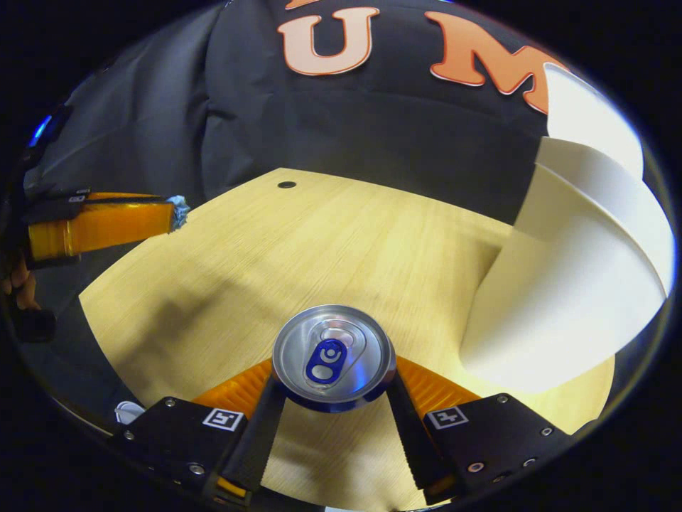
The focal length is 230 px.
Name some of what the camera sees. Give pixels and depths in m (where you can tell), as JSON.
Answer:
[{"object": "pop can", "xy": [332, 355], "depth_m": 0.106}, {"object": "small blue crumpled paper", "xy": [181, 210]}, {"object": "white garbage bin", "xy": [575, 299]}, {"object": "wooden desktop", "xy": [330, 249], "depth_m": 0.447}]

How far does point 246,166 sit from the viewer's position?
1.903 feet

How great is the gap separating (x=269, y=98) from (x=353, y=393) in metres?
0.679

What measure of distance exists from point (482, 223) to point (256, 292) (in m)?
0.558

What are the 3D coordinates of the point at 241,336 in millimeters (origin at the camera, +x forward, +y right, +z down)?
(285, -143, 130)

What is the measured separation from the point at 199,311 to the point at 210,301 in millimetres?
28

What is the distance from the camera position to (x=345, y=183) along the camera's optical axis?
66.4cm

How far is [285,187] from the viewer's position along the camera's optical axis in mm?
641

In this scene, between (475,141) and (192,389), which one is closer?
(192,389)

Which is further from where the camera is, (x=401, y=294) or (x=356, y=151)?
(x=356, y=151)

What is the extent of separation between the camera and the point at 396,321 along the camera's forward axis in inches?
12.68

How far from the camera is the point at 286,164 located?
1.949 ft

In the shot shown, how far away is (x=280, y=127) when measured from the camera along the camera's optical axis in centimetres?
50.8

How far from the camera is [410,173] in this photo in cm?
49.5

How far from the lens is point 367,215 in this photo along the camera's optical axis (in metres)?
0.543

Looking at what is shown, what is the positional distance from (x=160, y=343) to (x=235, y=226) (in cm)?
35.0

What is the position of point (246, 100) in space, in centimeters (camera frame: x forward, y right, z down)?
(43.1, -24.5, -47.6)

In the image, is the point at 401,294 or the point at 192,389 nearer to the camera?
the point at 192,389
